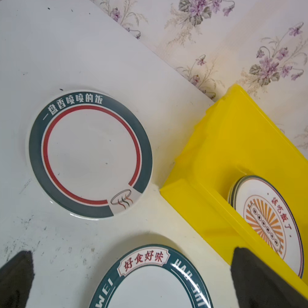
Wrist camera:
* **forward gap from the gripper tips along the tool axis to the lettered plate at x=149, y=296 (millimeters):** 88
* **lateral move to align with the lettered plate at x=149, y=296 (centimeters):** 2.1 right
